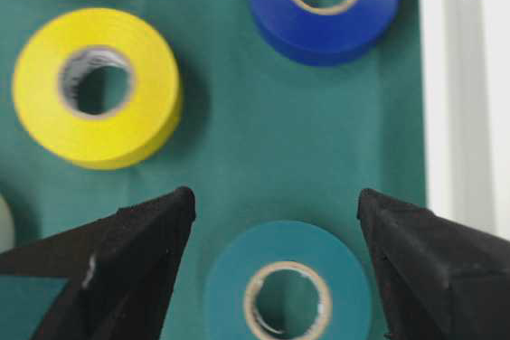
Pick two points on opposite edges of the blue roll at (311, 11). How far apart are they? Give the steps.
True span ≈ 6.9 cm
Edges: (251, 11), (395, 11)
Span in the image = 395 - 251 = 144 px
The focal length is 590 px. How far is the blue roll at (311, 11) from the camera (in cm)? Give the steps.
Distance = focal length * true span / span in the image = 590 * 6.9 / 144 = 28.3 cm
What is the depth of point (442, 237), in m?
0.109
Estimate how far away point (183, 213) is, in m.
0.146
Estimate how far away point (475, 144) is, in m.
0.284
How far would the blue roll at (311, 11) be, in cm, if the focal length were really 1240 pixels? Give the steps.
Distance = focal length * true span / span in the image = 1240 * 6.9 / 144 = 59.4 cm
